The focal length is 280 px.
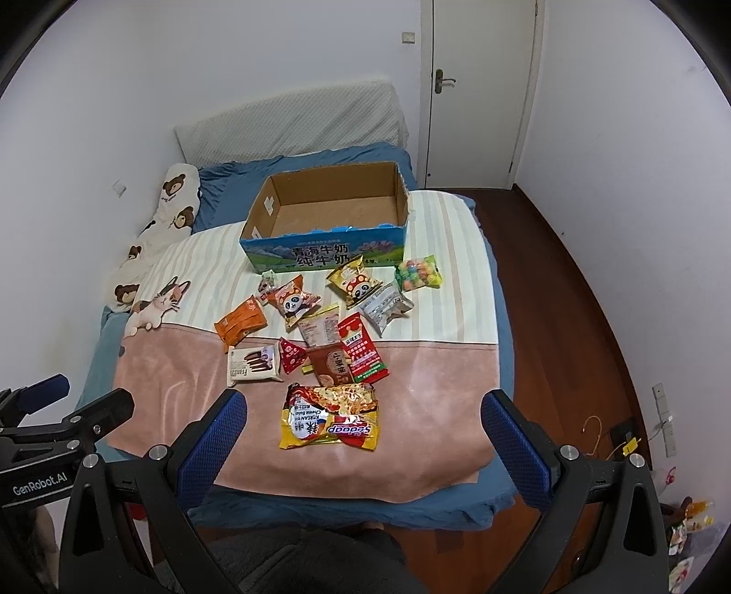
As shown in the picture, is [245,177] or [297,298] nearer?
[297,298]

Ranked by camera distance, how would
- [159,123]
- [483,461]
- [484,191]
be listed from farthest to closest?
1. [484,191]
2. [159,123]
3. [483,461]

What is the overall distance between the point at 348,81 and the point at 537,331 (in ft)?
6.322

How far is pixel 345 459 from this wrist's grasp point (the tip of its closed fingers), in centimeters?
27.9

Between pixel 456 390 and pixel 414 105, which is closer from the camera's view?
pixel 456 390

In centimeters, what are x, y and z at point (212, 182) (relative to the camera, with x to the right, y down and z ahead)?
(-96.3, -81.6, 148.9)

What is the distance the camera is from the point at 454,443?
345mm

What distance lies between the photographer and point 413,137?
1772mm

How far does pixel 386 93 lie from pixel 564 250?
5.463ft

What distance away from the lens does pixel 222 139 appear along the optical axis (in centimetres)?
147.7

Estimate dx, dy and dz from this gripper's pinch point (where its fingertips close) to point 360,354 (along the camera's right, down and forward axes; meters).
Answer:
(-0.003, 0.032, 0.300)

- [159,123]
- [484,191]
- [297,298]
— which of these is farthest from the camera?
[484,191]

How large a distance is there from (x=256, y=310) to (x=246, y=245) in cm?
12.2

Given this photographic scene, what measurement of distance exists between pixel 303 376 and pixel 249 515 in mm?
367

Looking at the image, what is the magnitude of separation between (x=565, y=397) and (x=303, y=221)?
1479 mm

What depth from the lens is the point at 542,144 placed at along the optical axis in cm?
155.4

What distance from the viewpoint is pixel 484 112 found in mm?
1506

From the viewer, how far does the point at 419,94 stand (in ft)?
4.823

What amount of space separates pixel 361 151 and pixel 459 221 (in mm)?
1443

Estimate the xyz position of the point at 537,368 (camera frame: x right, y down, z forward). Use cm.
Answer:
(92.4, 30.8, 124.6)

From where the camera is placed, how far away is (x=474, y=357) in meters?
0.408

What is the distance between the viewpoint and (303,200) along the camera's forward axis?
0.612 m

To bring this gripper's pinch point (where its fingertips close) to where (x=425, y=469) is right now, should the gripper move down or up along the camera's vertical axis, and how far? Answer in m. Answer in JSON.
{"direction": "down", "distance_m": 0.188}

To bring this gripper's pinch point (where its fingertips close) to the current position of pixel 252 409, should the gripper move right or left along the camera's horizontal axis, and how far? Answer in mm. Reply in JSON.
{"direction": "left", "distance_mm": 170}

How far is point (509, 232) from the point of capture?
1786 millimetres

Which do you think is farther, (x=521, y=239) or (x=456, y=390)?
(x=521, y=239)

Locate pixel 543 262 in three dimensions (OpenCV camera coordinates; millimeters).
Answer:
(1259, -325, 1622)
